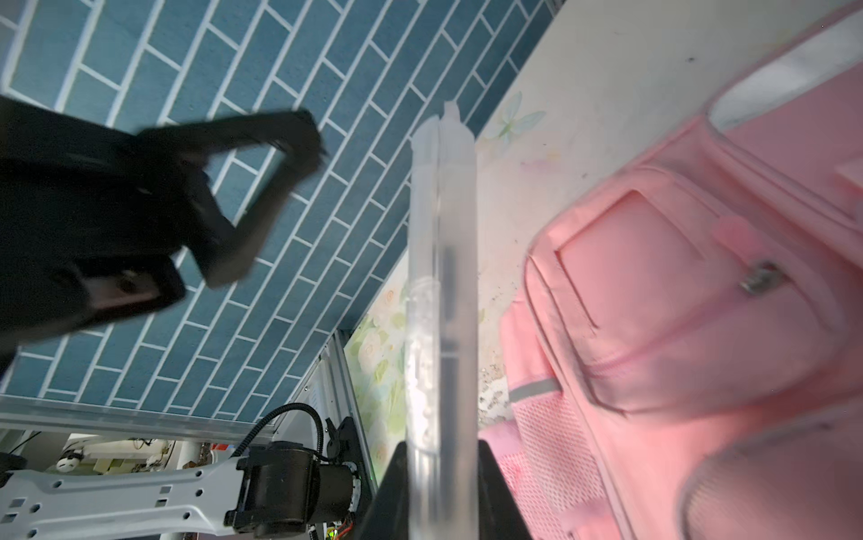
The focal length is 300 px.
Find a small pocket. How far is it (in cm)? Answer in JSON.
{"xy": [699, 319], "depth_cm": 15.7}
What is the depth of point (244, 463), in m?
0.339
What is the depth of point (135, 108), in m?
0.386
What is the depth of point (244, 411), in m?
0.667
